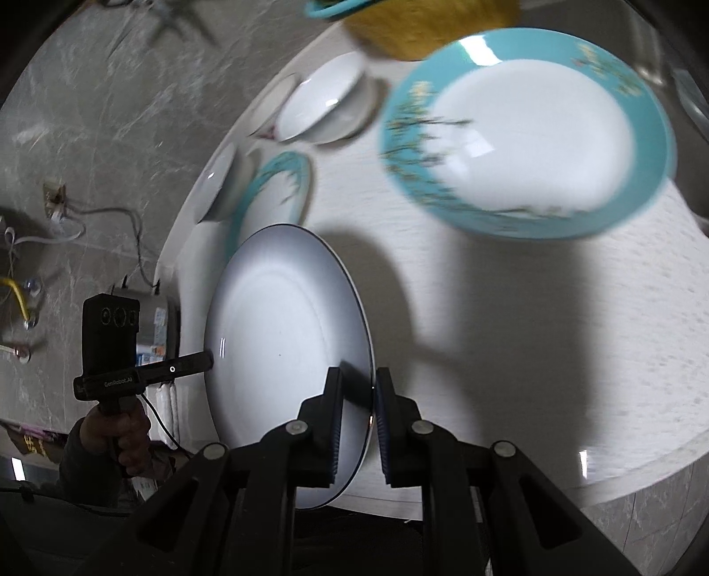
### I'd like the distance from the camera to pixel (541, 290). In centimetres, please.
11.7 centimetres.

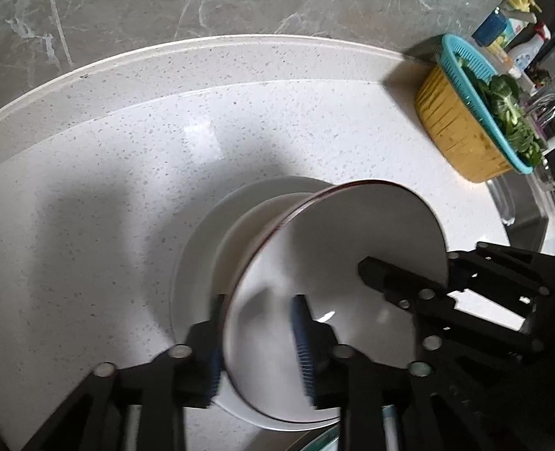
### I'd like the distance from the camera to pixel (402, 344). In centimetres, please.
12.7 centimetres.

